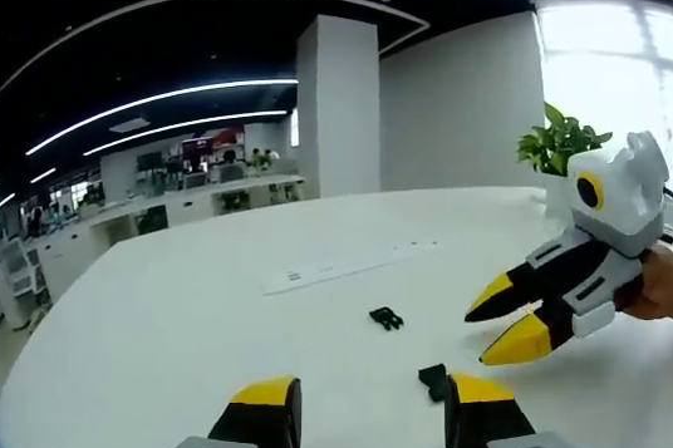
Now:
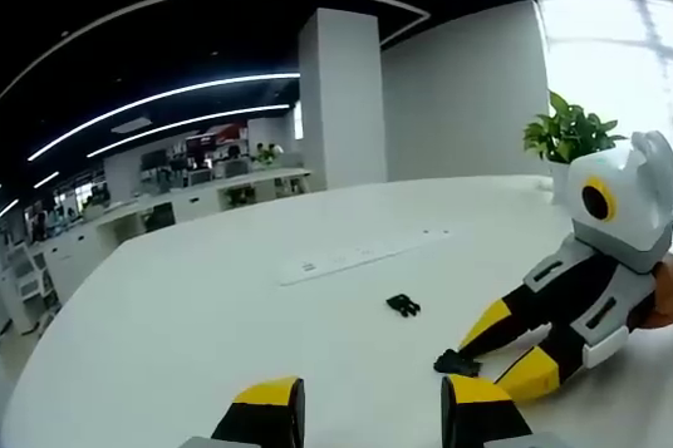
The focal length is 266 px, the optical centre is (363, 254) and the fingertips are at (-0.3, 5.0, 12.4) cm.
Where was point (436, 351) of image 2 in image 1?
[421, 363]
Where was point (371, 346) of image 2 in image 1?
[354, 359]
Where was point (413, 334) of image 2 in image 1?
[398, 347]
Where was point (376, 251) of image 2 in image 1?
[364, 262]
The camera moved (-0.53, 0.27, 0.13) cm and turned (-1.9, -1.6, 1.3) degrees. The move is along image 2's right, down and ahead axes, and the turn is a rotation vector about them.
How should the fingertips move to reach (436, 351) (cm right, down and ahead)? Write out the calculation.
Same point in image 1: (421, 363)
Lens distortion: small
Corrected for the turn = (421, 363) rotated by (1.9, 1.6, -1.3) degrees = (430, 352)
Parallax in x = 430 − 436 = -6 px, too small to triangulate
Depth ≈ 17.5 cm
Right of the camera ≈ 5.1 cm
Down from the camera ≈ 6.9 cm
Offset = (right, down, depth) − fingertips = (5.1, 6.9, 17.5) − (-0.3, 5.0, 12.4) = (5.4, 1.9, 5.1) cm
Would closing now pinch that exact spot? no
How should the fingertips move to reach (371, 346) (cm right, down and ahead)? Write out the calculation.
Same point in image 1: (354, 359)
Lens distortion: small
Corrected for the turn = (354, 359) rotated by (1.9, 1.6, -1.3) degrees = (364, 349)
Parallax in x = 364 − 371 = -7 px, too small to triangulate
Depth ≈ 18.5 cm
Right of the camera ≈ 0.5 cm
Down from the camera ≈ 6.7 cm
Offset = (right, down, depth) − fingertips = (0.5, 6.7, 18.5) − (-0.3, 5.0, 12.4) = (0.8, 1.7, 6.1) cm
Would closing now pinch that exact spot? no
